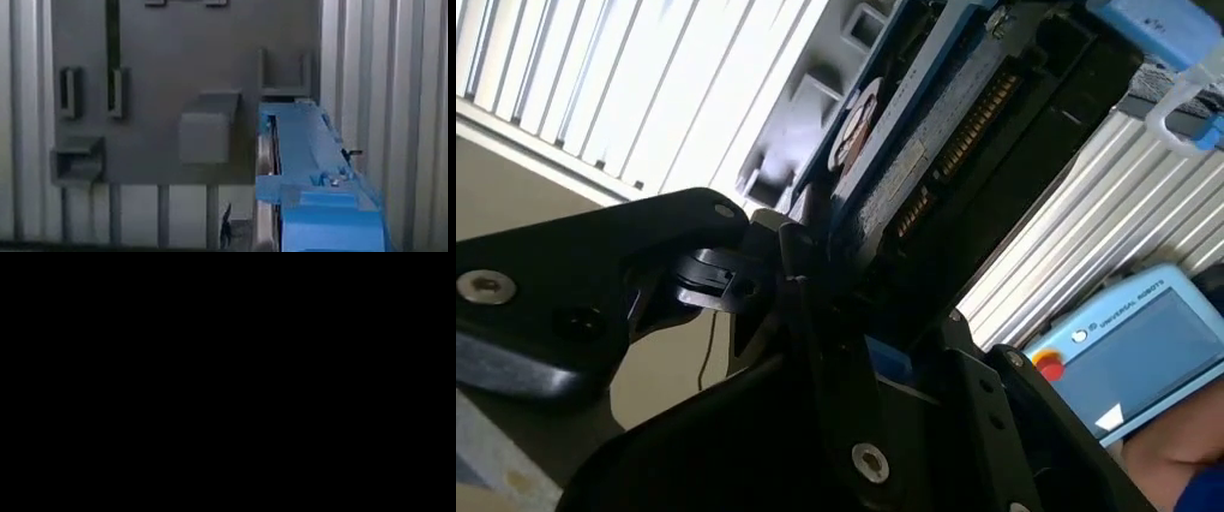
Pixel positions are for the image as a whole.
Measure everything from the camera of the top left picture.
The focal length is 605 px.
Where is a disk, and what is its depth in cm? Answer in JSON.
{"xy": [318, 206], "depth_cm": 10.6}
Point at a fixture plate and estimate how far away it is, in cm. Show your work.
Location: (186, 83)
Endpoints: (52, 47), (318, 47)
Size in pixels = 318 - 52 = 266 px
Real size ≈ 20.5 cm
Depth = focal length × real size / size in pixels = 605 × 20.5 / 266 = 46.6 cm
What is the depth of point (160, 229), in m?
0.486
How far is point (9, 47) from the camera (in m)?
0.474
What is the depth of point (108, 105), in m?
0.453
